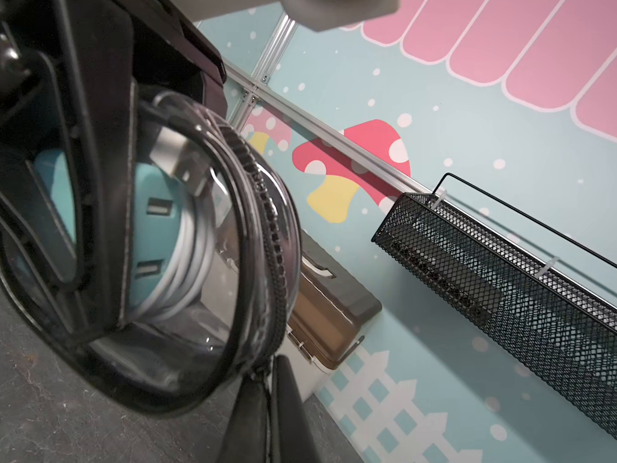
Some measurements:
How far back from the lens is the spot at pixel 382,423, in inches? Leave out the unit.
24.9
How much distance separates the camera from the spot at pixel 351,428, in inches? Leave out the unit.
25.8
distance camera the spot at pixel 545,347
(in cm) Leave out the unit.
39.3
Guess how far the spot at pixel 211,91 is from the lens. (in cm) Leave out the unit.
11.1
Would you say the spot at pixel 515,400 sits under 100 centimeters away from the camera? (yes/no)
Yes.
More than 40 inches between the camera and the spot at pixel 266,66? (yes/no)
No.
